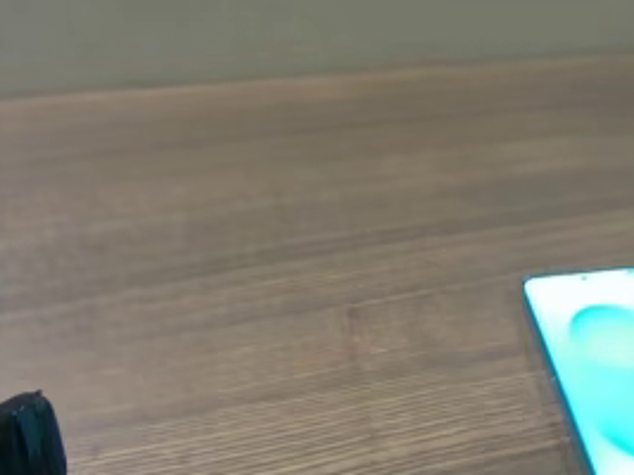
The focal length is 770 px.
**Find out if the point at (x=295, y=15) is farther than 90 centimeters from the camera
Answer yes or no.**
no

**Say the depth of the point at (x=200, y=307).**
40.3 centimeters.

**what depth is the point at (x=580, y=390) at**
33.1 centimeters.

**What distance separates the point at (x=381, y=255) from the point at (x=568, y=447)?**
About 15.2 centimeters.

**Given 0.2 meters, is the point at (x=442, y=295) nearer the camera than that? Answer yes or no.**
no

